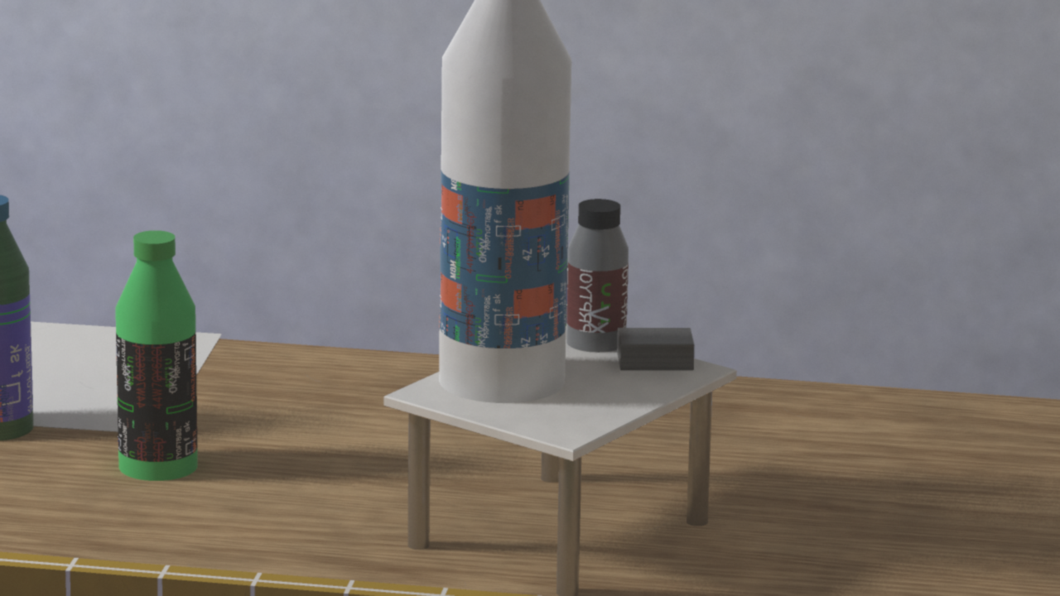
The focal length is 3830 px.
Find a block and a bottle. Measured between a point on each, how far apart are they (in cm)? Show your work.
Block: pixel (655, 348), depth ≈ 268.9 cm
Bottle: pixel (597, 278), depth ≈ 270.8 cm
Difference in the image plane ≈ 6.4 cm
Depth difference = 270.8 − 268.9 = 1.9 cm
Distance = √(difference in the image plane² + depth difference²) = √(6.4² + 1.9²) = 6.7 cm
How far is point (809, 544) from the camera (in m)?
2.698
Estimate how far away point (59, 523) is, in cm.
271.0
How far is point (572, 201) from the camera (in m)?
3.332
